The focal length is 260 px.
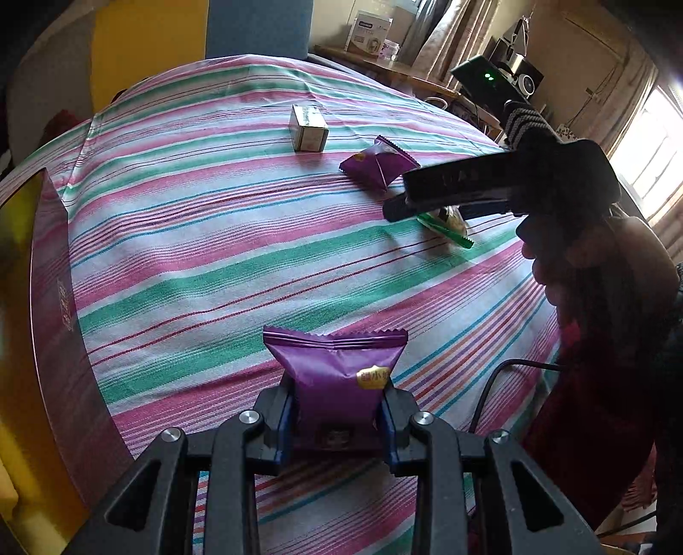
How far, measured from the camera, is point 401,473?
0.210 ft

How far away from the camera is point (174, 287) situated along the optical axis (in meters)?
0.131

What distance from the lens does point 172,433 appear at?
0.063 meters

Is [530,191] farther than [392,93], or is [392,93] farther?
[392,93]

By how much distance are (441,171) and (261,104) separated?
0.970ft

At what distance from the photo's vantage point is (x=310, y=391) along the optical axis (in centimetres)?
8.5

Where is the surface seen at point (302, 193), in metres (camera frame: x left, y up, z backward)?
(0.027, 0.086, -0.201)

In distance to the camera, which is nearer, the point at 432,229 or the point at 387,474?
the point at 387,474

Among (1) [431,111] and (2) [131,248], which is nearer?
(2) [131,248]

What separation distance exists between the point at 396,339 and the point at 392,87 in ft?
3.385

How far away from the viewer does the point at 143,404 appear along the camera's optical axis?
9.5 centimetres

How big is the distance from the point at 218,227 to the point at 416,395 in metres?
0.163

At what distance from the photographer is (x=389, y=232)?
0.201 meters

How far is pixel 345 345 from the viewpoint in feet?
0.313

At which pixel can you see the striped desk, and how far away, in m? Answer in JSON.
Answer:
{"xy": [213, 278], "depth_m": 0.142}

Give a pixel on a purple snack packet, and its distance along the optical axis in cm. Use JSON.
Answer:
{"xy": [337, 371], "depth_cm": 8.7}

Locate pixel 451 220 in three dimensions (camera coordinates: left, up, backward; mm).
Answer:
(-100, 68, -204)

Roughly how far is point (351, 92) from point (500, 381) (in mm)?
511

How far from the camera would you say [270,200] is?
188mm
